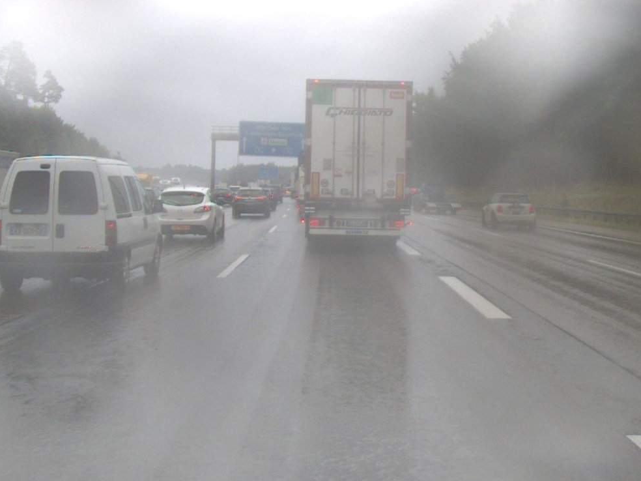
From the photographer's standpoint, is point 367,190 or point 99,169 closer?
point 99,169

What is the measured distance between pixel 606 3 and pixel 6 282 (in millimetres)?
65071

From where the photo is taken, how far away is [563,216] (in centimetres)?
6106

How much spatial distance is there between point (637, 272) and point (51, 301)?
11.1 m

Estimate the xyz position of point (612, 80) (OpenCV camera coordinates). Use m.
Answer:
(20.44, -10.69, 72.61)

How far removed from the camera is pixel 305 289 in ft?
83.5

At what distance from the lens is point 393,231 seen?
25443 mm

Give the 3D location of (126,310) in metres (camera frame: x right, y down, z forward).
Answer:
(-2.68, 0.92, 14.72)

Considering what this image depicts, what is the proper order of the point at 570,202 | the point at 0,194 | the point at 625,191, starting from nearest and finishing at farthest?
the point at 0,194 < the point at 625,191 < the point at 570,202

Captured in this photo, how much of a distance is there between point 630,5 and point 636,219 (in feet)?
90.9

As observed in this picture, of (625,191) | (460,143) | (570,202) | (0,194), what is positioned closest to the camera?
(0,194)

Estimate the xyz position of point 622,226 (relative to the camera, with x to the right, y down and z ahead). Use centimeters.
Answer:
(1427, -63, 4925)

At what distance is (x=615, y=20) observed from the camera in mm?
75581

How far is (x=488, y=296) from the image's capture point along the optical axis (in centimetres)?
1493

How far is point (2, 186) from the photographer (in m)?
14.6

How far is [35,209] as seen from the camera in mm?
14554

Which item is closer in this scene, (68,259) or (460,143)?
(68,259)

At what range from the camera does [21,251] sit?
14574 millimetres

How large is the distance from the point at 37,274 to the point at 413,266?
1248 cm

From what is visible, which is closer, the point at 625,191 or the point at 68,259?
the point at 68,259

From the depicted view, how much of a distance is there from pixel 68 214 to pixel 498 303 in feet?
19.5

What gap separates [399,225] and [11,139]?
12712 millimetres

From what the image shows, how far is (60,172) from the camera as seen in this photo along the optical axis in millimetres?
14657
